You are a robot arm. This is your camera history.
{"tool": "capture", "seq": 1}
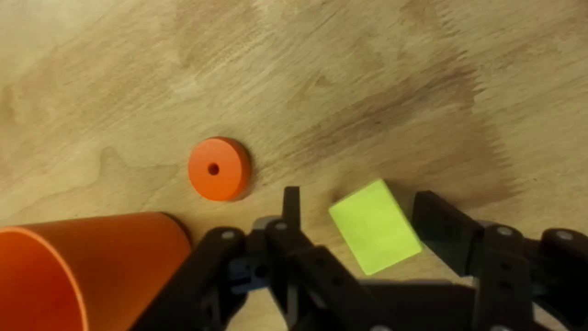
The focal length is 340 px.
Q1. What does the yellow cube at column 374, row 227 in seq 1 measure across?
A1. Maybe 0.029 metres.

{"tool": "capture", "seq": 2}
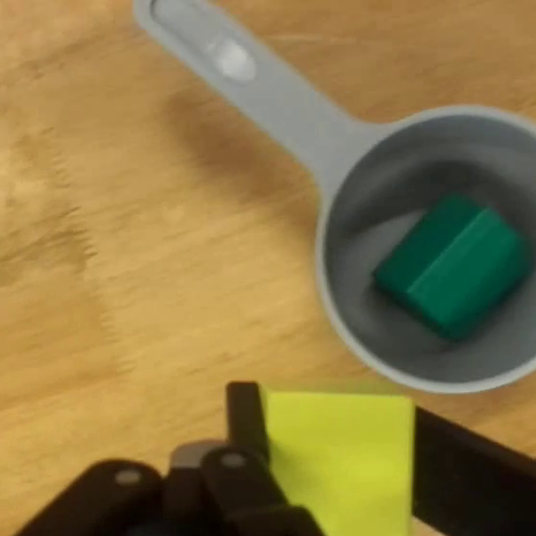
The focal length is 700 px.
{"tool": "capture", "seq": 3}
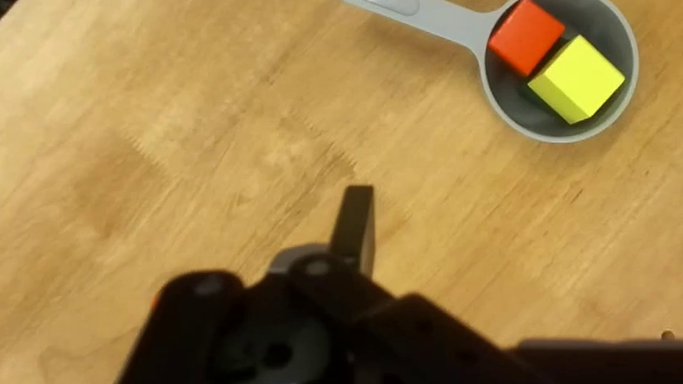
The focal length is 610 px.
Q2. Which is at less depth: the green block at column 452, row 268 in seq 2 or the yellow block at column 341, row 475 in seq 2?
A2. The yellow block sits closer.

